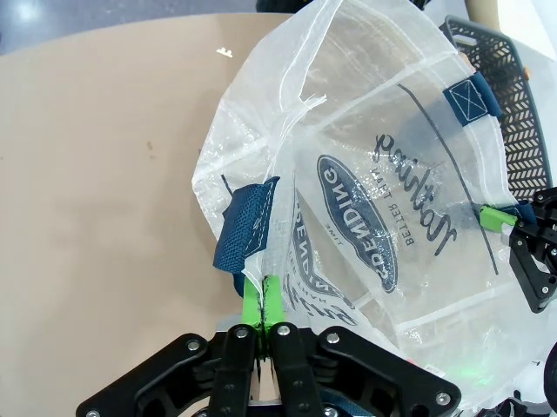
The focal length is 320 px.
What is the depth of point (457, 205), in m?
0.266
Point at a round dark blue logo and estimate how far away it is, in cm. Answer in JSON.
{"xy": [357, 221], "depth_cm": 30.5}
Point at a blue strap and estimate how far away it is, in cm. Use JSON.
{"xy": [245, 228], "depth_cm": 13.7}
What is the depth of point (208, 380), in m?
0.096
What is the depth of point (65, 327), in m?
0.280
